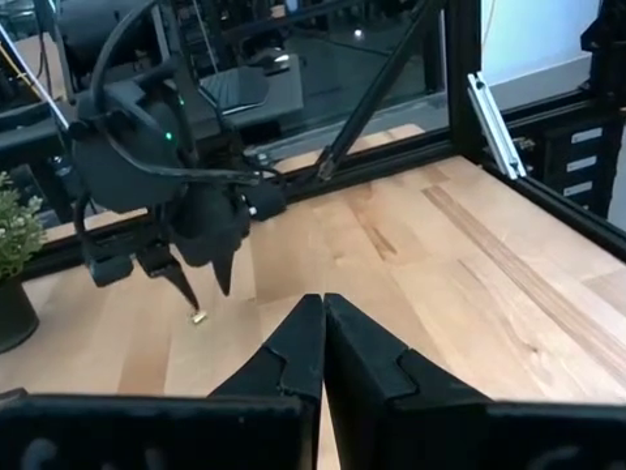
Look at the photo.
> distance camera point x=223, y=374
Looks like 0.372 m.
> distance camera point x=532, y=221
Looks like 0.470 m.
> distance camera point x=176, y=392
Looks like 0.365 m.
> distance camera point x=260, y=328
Looks like 0.412 m.
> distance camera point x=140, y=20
Looks like 0.289 m.
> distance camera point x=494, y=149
Looks like 0.567 m.
